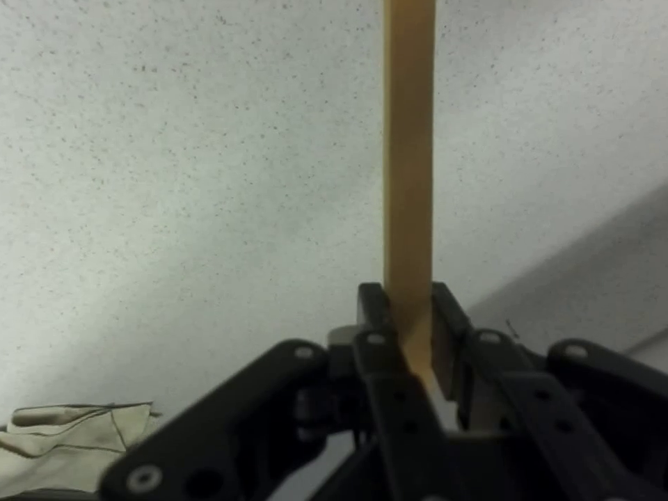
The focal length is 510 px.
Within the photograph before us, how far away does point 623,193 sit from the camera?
492 millimetres

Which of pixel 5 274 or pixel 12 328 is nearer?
pixel 5 274

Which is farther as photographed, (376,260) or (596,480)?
(376,260)

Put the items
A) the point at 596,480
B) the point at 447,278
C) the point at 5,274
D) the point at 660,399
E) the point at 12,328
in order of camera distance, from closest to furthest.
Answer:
the point at 596,480
the point at 660,399
the point at 5,274
the point at 12,328
the point at 447,278

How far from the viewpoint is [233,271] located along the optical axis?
0.423 metres

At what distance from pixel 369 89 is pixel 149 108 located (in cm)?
13.7

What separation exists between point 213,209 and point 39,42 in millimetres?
152

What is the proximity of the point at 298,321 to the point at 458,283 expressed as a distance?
0.169 metres

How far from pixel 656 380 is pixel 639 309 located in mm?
453

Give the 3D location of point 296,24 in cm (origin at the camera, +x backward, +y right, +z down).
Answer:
(-28.5, -2.1, -12.7)

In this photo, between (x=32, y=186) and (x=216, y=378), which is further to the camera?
(x=216, y=378)

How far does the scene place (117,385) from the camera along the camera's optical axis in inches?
19.77

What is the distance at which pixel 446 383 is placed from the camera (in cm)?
14.3

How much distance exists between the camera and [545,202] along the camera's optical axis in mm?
473

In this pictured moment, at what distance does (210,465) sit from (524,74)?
0.347 m

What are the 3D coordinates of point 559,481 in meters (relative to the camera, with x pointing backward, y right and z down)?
(-0.077, 0.033, 0.034)

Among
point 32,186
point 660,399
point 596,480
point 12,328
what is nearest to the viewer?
point 596,480

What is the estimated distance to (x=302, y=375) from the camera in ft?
0.366

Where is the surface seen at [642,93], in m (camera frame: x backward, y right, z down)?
(-0.402, 0.234, -0.119)

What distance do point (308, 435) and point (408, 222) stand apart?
0.066m

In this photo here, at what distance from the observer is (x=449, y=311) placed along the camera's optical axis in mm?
146

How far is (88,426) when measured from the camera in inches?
20.68

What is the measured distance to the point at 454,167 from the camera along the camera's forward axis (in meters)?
0.406
